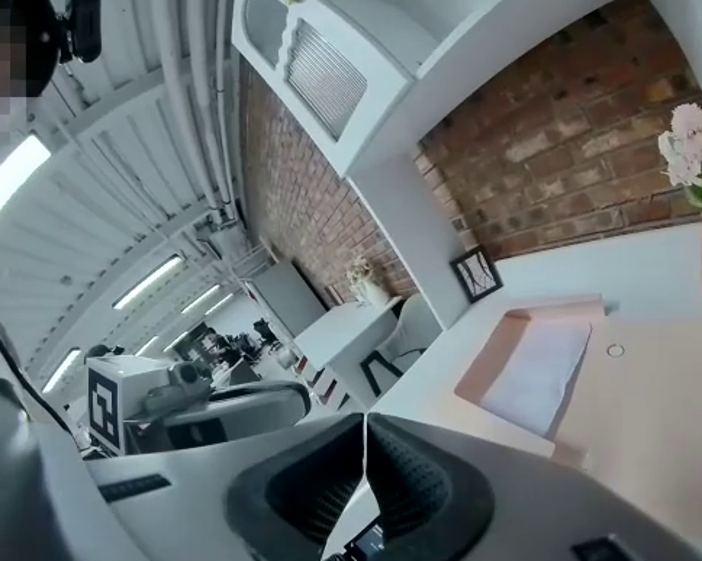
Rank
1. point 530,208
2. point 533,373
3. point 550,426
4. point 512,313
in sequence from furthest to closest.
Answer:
point 530,208 → point 512,313 → point 533,373 → point 550,426

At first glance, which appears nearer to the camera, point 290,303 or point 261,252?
point 290,303

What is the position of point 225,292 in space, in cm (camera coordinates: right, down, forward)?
(-266.0, 19.7, 434.9)

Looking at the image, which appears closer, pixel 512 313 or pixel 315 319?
pixel 512 313

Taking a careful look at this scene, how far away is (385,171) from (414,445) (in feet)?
2.11

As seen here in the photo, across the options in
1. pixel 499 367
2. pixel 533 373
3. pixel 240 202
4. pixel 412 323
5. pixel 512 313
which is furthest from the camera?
pixel 240 202

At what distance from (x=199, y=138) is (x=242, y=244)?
2.81 m

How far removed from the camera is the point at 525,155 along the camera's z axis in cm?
43.0

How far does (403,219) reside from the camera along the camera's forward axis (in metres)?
0.59

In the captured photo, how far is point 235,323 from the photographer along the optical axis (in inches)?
168.60

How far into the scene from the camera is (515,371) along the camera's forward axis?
12.49 inches

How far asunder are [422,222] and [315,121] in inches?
15.35

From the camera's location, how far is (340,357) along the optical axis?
1.06m

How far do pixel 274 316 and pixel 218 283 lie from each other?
2633 millimetres

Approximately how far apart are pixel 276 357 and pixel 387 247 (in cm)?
389.1

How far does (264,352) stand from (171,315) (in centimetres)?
212.4

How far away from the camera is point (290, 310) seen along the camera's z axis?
8.234 feet

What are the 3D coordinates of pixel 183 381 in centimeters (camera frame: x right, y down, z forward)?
(-15.1, 8.5, 15.7)

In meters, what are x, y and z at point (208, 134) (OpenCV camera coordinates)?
(-1.128, -1.180, 1.444)

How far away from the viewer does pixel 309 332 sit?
194.2 cm

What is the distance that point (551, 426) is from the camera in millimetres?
189

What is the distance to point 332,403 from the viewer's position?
6.152 feet
